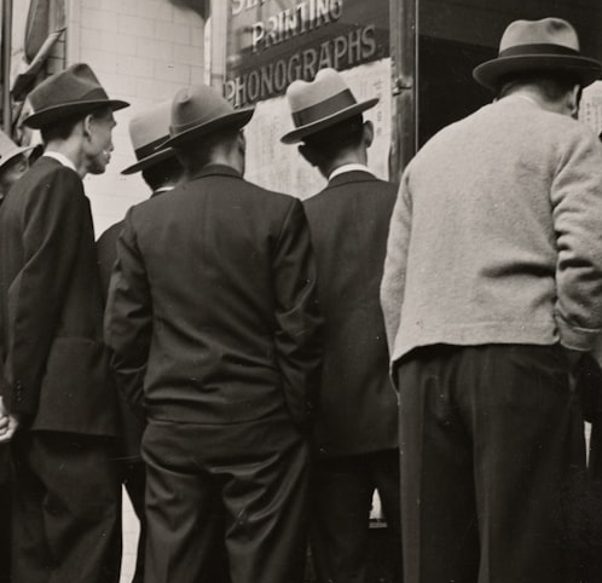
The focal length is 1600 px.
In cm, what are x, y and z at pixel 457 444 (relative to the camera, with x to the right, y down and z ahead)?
(41, 40, 420)

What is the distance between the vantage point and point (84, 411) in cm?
526

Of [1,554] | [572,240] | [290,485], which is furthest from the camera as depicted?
[1,554]

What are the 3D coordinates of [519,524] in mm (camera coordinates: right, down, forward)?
(550, 588, 4064)

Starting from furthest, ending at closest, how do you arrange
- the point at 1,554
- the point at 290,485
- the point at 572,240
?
the point at 1,554 → the point at 290,485 → the point at 572,240

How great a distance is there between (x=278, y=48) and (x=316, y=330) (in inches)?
121

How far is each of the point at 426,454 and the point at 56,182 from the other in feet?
5.83

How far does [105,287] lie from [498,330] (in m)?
1.91

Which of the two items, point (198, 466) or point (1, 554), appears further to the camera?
point (1, 554)

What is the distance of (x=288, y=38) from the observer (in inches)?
301

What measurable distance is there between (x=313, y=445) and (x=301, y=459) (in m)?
0.29

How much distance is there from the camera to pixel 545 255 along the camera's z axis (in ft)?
13.5

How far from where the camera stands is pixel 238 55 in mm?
8027

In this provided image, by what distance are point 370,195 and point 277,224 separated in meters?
0.48

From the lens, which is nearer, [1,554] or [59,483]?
[59,483]

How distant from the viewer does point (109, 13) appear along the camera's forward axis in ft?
30.3

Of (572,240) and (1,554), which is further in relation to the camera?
(1,554)

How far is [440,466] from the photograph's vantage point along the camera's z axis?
13.8ft

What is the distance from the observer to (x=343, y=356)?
526 cm

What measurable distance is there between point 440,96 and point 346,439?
6.76ft

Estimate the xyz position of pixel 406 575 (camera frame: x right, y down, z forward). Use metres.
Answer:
(0.28, 0.75, 4.26)

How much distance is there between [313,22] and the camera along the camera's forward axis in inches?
292

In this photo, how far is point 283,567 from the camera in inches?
191
